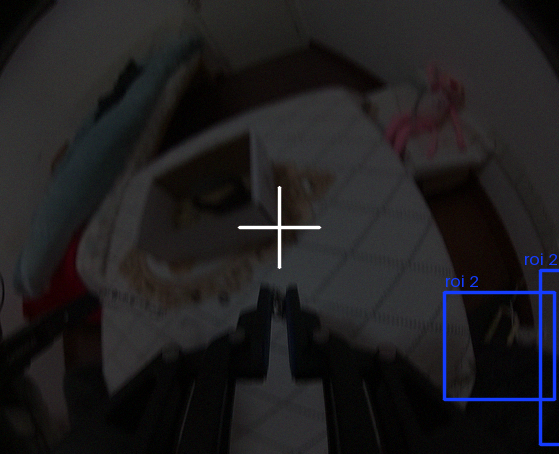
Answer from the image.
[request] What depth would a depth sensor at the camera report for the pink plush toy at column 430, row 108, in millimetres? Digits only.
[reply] 469
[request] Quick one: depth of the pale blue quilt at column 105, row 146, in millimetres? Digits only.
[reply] 429
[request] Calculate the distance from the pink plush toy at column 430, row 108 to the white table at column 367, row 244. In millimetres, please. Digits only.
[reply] 636
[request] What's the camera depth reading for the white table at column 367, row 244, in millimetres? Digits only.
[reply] 214
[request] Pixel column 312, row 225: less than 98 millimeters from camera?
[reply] no
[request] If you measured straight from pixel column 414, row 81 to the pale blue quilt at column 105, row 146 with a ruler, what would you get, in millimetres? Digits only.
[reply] 1094
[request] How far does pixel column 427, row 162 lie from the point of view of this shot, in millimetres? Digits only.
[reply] 474
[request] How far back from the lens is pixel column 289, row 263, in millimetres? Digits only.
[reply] 233
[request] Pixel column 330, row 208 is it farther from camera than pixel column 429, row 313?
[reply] yes
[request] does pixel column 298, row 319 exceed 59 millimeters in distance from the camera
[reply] yes
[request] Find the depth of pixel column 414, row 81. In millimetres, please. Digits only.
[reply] 545
